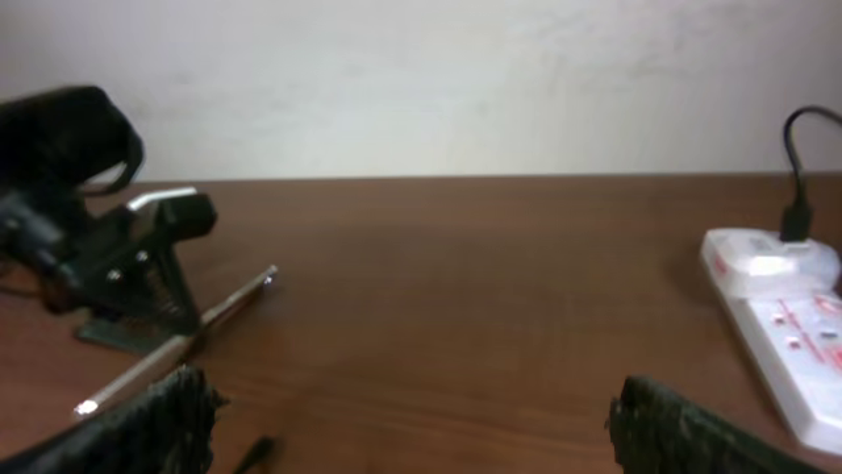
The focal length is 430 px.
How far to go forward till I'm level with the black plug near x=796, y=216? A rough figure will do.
Around 21cm forward.
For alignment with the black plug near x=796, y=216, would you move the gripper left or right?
Pretty sure it's right.
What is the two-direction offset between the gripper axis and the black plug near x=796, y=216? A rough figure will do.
Go 27cm right and 4cm down.
